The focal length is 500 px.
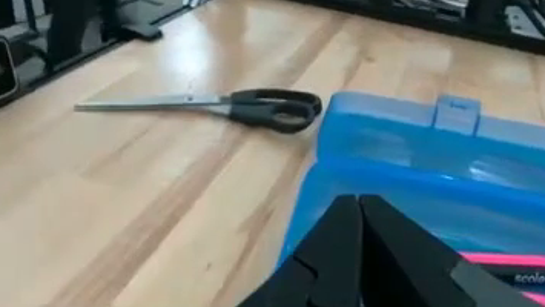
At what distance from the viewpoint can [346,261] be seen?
0.237 feet

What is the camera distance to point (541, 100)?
48.8cm

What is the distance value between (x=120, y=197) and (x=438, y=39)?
460mm

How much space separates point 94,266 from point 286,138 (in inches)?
6.78

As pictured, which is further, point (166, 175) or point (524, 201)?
point (166, 175)

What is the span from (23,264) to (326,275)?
0.243 meters

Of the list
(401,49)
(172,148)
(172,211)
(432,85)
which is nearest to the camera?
(172,211)

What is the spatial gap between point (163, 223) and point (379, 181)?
5.22 inches

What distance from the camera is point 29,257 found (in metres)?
0.271

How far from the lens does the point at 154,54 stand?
1.631ft

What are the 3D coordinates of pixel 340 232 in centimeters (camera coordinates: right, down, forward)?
(1.1, 1.3, 8.4)

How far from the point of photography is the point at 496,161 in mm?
389

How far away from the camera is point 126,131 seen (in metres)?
0.378

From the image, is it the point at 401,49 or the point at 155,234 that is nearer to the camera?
the point at 155,234

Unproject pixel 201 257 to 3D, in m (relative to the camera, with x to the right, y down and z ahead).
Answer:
(-0.038, 0.056, 0.279)

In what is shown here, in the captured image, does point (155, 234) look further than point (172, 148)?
No

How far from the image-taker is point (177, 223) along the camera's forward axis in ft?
0.982

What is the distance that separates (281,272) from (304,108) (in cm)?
33.9

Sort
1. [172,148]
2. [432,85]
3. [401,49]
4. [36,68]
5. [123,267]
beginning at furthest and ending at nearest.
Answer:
[401,49] > [432,85] > [36,68] > [172,148] > [123,267]

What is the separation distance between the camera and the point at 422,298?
0.205ft

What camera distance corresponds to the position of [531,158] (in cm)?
38.8

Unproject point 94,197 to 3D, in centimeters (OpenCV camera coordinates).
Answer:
(-10.8, 2.6, 31.4)

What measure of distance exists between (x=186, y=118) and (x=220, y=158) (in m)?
0.062
